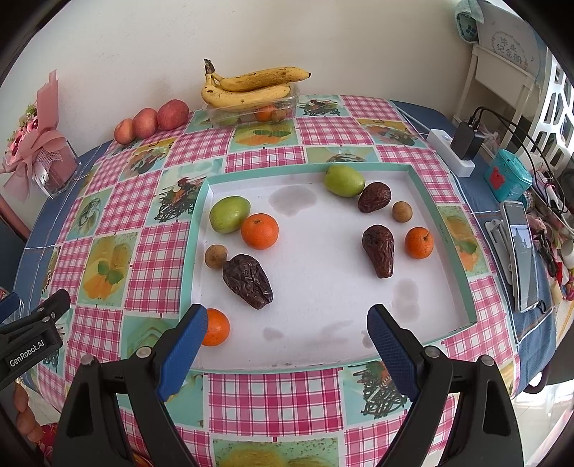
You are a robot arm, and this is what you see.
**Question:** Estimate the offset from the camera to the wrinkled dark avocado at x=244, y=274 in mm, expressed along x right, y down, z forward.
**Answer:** [-38, 25, 195]

